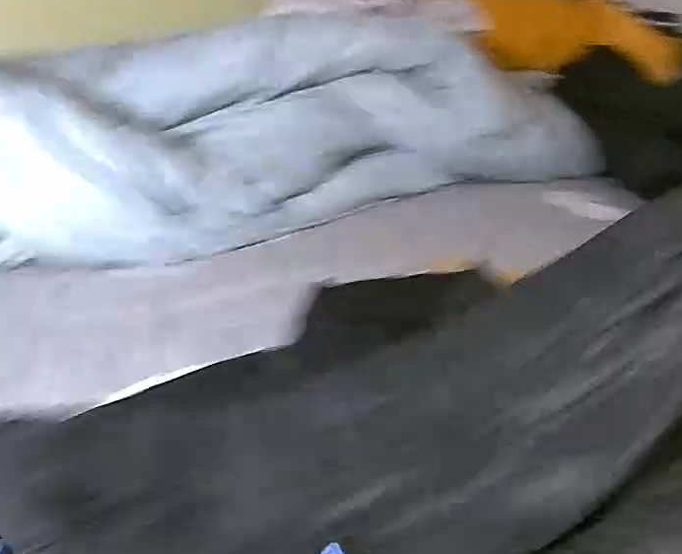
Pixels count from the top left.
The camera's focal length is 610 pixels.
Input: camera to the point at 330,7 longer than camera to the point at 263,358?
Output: Yes.
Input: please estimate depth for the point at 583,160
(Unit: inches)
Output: Depth: 36.1 inches.
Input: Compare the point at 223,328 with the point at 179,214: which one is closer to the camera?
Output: Looks like the point at 223,328.
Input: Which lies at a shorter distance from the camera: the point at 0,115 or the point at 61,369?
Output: The point at 61,369.
